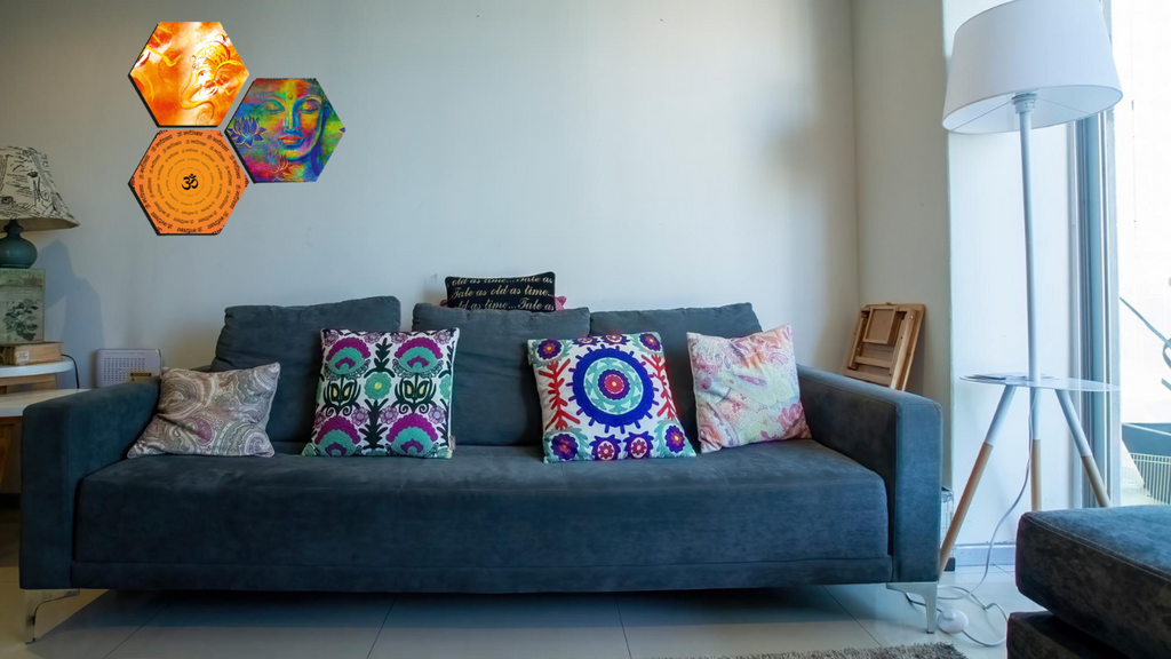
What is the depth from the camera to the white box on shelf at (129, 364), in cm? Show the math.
Opposite edges: (95, 367), (162, 366)
Real size across the line of sight ≈ 28.4 cm
Size in the image = √((162 - 95)² + (367 - 366)²) = 67 px
Focal length ≈ 620 px
Depth = focal length · real size / size in the image = 620 · 28.4 / 67 = 262.8 cm
